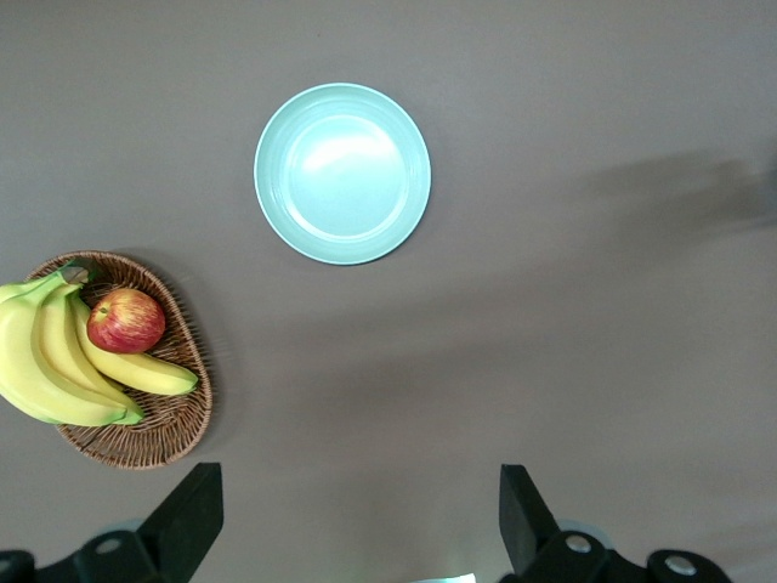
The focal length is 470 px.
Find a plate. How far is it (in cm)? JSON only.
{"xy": [341, 167], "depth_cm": 54.2}
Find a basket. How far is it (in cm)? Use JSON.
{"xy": [174, 425], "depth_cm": 59.9}
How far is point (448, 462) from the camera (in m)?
0.618
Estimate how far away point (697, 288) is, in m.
0.575
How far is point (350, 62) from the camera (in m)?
0.524
